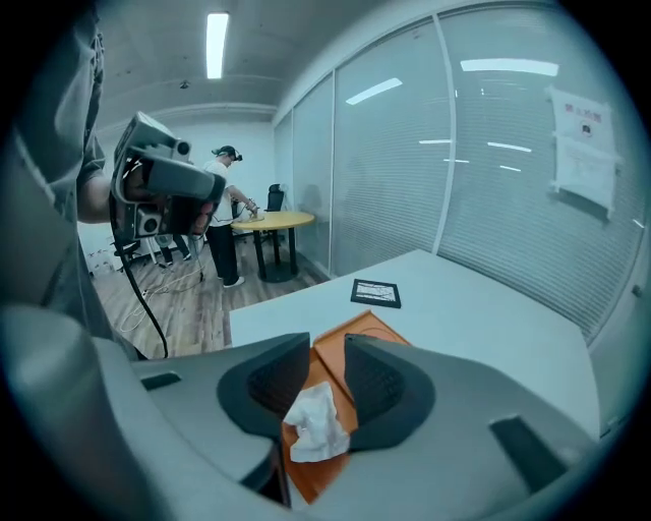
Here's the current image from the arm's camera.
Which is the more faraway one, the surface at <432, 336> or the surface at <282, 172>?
surface at <282, 172>

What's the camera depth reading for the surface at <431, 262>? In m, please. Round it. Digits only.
0.7

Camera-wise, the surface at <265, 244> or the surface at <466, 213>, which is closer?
surface at <466, 213>

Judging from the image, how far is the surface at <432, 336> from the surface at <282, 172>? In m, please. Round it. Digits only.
3.1

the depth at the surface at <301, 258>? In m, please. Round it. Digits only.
2.4

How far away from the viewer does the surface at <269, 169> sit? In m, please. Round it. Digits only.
2.9

